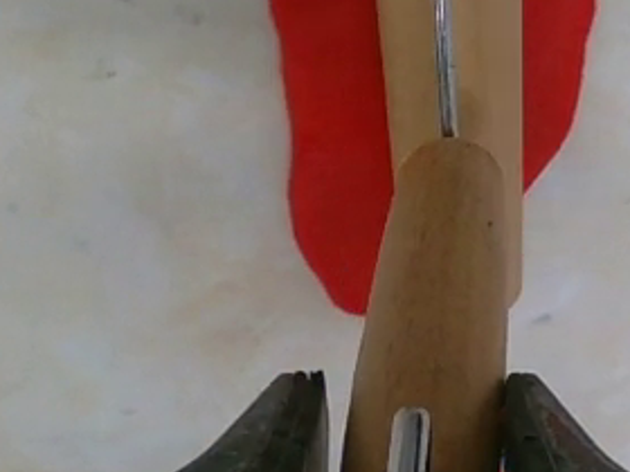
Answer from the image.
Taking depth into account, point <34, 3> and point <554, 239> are 5.9 in apart.
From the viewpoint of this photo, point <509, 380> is 5.5 in away.
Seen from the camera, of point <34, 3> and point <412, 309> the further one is point <34, 3>.
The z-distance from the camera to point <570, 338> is 11.8 in.
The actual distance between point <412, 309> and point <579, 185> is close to 5.3 in.
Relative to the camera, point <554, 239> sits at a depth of 10.8 in.
